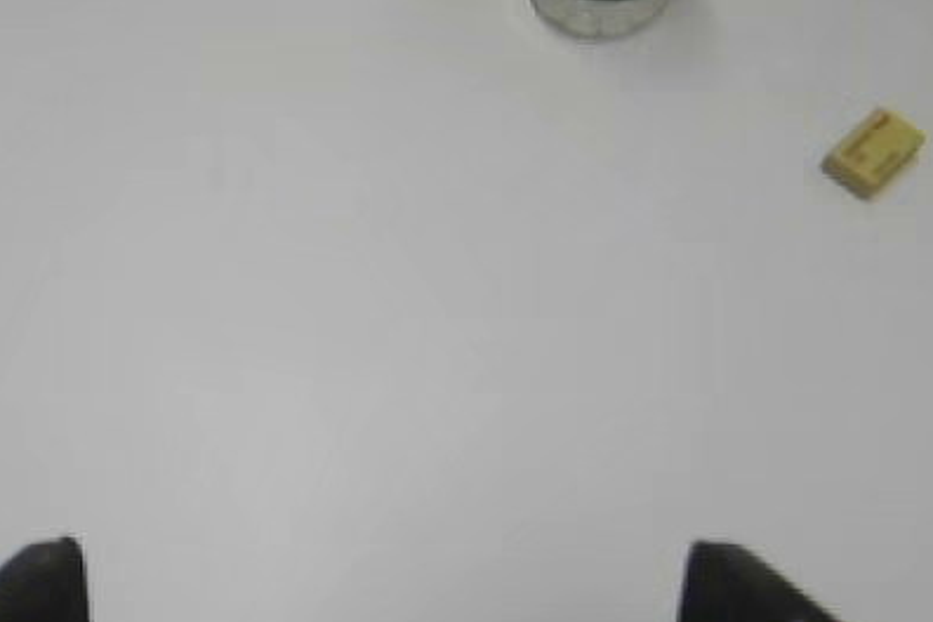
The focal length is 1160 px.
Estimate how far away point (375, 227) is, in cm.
43.8
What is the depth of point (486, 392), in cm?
40.5
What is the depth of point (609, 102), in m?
0.46
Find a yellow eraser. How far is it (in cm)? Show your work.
Location: (882, 144)
Endpoints: (843, 182), (905, 120)
Size in the image = √((905 − 843)² + (182 − 120)²) = 88 px
Actual size ≈ 3.4 cm
Depth = focal length × actual size / size in the image = 1160 × 3.4 / 88 = 44.8 cm
